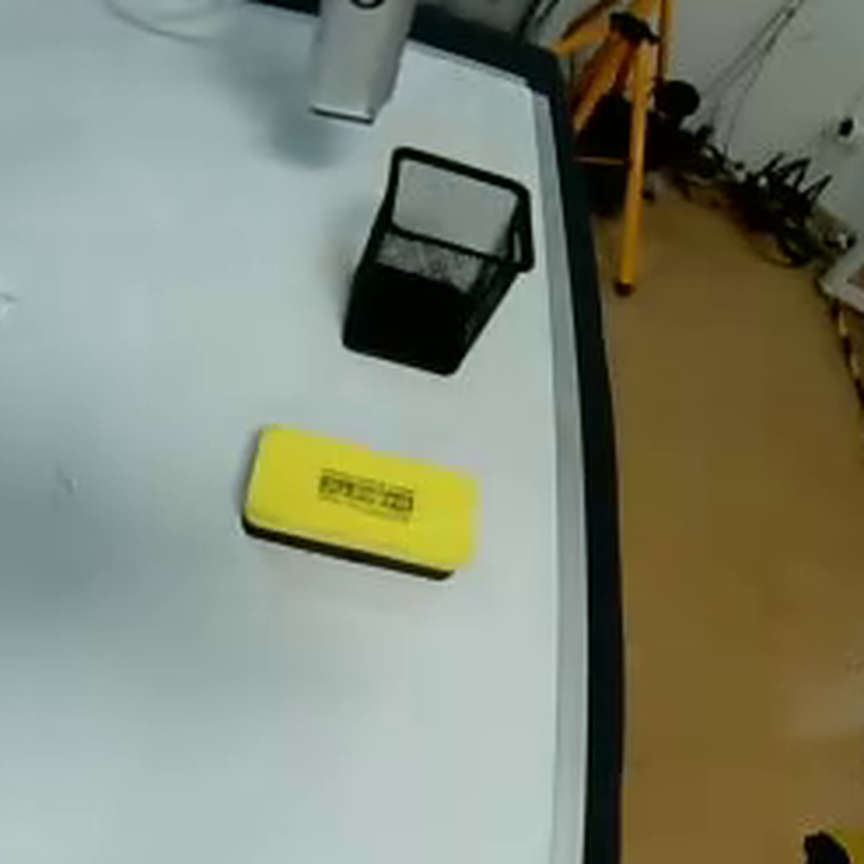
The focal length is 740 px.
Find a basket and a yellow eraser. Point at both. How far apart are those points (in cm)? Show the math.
Basket: pixel (414, 288), depth ≈ 38.1 cm
Yellow eraser: pixel (320, 491), depth ≈ 34.2 cm
Difference across the image ≈ 12.0 cm
Depth difference = 38.1 - 34.2 = 3.9 cm
Distance = √(difference across the image² + depth difference²) = √(12.0² + 3.9²) = 12.6 cm
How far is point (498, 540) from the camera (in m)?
0.389
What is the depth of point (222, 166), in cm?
45.9
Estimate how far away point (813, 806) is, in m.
1.283
